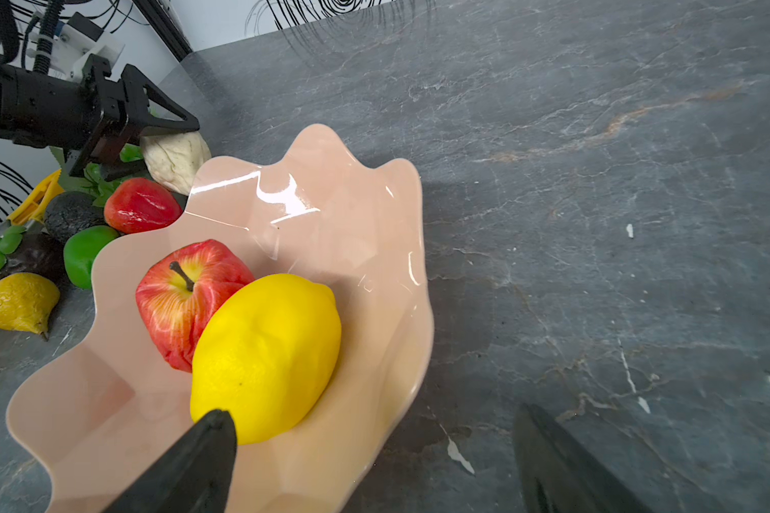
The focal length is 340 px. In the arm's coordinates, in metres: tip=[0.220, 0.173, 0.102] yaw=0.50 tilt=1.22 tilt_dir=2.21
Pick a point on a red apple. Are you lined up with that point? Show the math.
Red apple: pixel (188, 284)
Going straight down, the gripper lands at: (443, 474)
Error right in the image: about -0.118 m
Error up in the image: about 0.083 m
Image right, in the arm's axes = (cos(yaw), sin(yaw)) = (cos(0.50), sin(0.50)) = (0.878, 0.479)
Image up, in the arm's axes = (-sin(yaw), cos(yaw)) = (-0.479, 0.878)
Move = error right * image right + error up * image up = -0.118 * (0.878, 0.479) + 0.083 * (-0.479, 0.878) = (-0.143, 0.016) m
Goal = tip + move = (0.220, 0.173) + (-0.143, 0.016) = (0.077, 0.189) m
Length of the move = sqrt((-0.143)^2 + 0.016^2) = 0.144 m
Lined up (within 0.02 m)? 0.144 >= 0.02, so no
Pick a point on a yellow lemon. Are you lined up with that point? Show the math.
Yellow lemon: pixel (267, 352)
Going straight down, the gripper lands at: (443, 474)
Error right in the image: about -0.067 m
Error up in the image: about 0.042 m
Image right, in the arm's axes = (cos(yaw), sin(yaw)) = (cos(0.50), sin(0.50)) = (0.878, 0.479)
Image up, in the arm's axes = (-sin(yaw), cos(yaw)) = (-0.479, 0.878)
Move = error right * image right + error up * image up = -0.067 * (0.878, 0.479) + 0.042 * (-0.479, 0.878) = (-0.079, 0.005) m
Goal = tip + move = (0.220, 0.173) + (-0.079, 0.005) = (0.141, 0.178) m
Length of the move = sqrt((-0.079)^2 + 0.005^2) = 0.079 m
Lined up (within 0.02 m)? 0.079 >= 0.02, so no
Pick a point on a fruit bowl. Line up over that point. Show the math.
Fruit bowl: pixel (314, 216)
Going straight down, the gripper lands at: (443, 474)
Error right in the image: about -0.070 m
Error up in the image: about 0.155 m
Image right, in the arm's axes = (cos(yaw), sin(yaw)) = (cos(0.50), sin(0.50)) = (0.878, 0.479)
Image up, in the arm's axes = (-sin(yaw), cos(yaw)) = (-0.479, 0.878)
Move = error right * image right + error up * image up = -0.070 * (0.878, 0.479) + 0.155 * (-0.479, 0.878) = (-0.136, 0.103) m
Goal = tip + move = (0.220, 0.173) + (-0.136, 0.103) = (0.084, 0.276) m
Length of the move = sqrt((-0.136)^2 + 0.103^2) = 0.171 m
Lined up before the move (within 0.02 m)? 0.171 >= 0.02, so no
